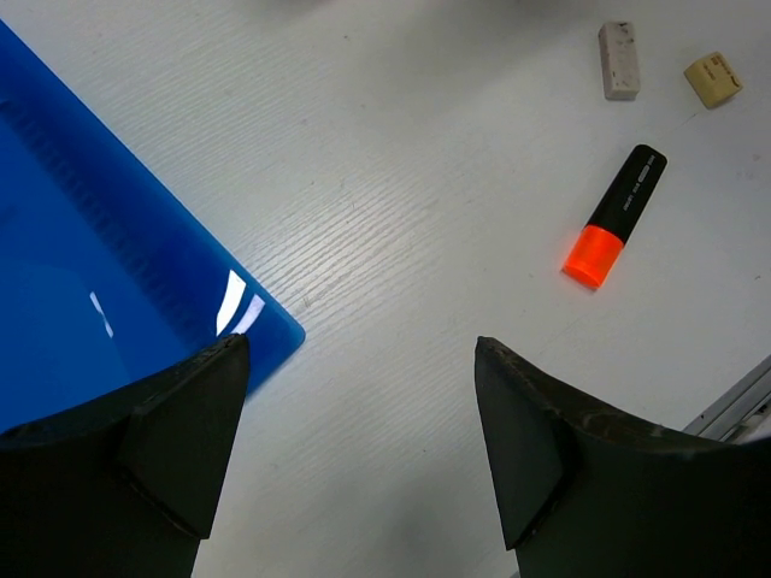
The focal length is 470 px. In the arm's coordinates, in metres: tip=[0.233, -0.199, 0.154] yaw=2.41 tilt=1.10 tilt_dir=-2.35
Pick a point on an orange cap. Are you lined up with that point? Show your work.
Orange cap: at (598, 247)
Where the gripper would land, going straight down: (348, 371)
Error right in the picture: about 0.154 m
Error up in the picture: about 0.076 m
Picture right, in the arm's axes = (cos(yaw), sin(yaw)) = (cos(2.41), sin(2.41)) = (-0.744, 0.668)
Picture up, in the arm's axes = (-sin(yaw), cos(yaw)) = (-0.668, -0.744)
Move = error right * picture right + error up * picture up = 0.154 * (-0.744, 0.668) + 0.076 * (-0.668, -0.744) = (-0.165, 0.046) m
Goal = tip + move = (0.233, -0.199) + (-0.165, 0.046) = (0.068, -0.153) m
Length of the move = sqrt((-0.165)^2 + 0.046^2) = 0.171 m
Lined up (within 0.02 m)? 0.171 >= 0.02, so no
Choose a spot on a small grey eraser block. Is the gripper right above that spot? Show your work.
Small grey eraser block: at (617, 35)
Where the gripper would land, going straight down: (348, 371)
Error right in the picture: about 0.183 m
Error up in the picture: about 0.232 m
Picture right, in the arm's axes = (cos(yaw), sin(yaw)) = (cos(2.41), sin(2.41)) = (-0.744, 0.668)
Picture up, in the arm's axes = (-sin(yaw), cos(yaw)) = (-0.668, -0.744)
Move = error right * picture right + error up * picture up = 0.183 * (-0.744, 0.668) + 0.232 * (-0.668, -0.744) = (-0.291, -0.050) m
Goal = tip + move = (0.233, -0.199) + (-0.291, -0.050) = (-0.058, -0.249) m
Length of the move = sqrt((-0.291)^2 + (-0.050)^2) = 0.295 m
Lined up (within 0.02 m)? 0.295 >= 0.02, so no
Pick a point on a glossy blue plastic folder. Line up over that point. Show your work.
Glossy blue plastic folder: at (118, 285)
Where the gripper would land, going straight down: (348, 371)
Error right in the picture: about -0.135 m
Error up in the picture: about 0.047 m
Picture right, in the arm's axes = (cos(yaw), sin(yaw)) = (cos(2.41), sin(2.41)) = (-0.744, 0.668)
Picture up, in the arm's axes = (-sin(yaw), cos(yaw)) = (-0.668, -0.744)
Move = error right * picture right + error up * picture up = -0.135 * (-0.744, 0.668) + 0.047 * (-0.668, -0.744) = (0.069, -0.125) m
Goal = tip + move = (0.233, -0.199) + (0.069, -0.125) = (0.302, -0.324) m
Length of the move = sqrt(0.069^2 + (-0.125)^2) = 0.143 m
Lined up to begin with (within 0.02 m)? 0.143 >= 0.02, so no
